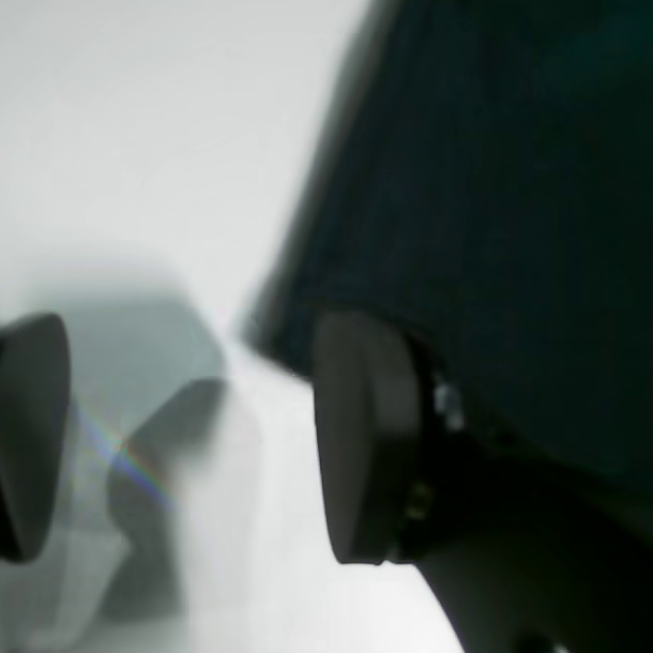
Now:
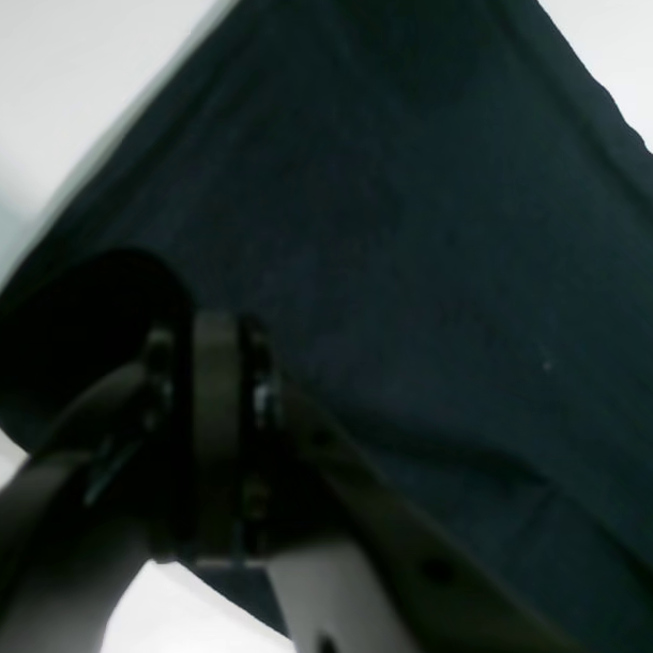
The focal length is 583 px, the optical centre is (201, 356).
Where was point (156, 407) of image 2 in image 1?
on the gripper
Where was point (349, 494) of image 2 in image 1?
on the gripper
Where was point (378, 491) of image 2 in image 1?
on the gripper
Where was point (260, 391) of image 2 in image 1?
on the gripper
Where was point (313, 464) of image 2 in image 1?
on the gripper
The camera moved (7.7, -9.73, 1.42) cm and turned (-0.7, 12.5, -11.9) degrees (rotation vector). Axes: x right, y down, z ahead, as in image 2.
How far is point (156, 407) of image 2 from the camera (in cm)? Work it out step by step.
Same point in image 1: it moves with the camera, so can't triangulate
Depth by eye ≈ 9.4 cm
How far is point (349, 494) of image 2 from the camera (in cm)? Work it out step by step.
Same point in image 1: it moves with the camera, so can't triangulate
Depth by eye ≈ 7.4 cm
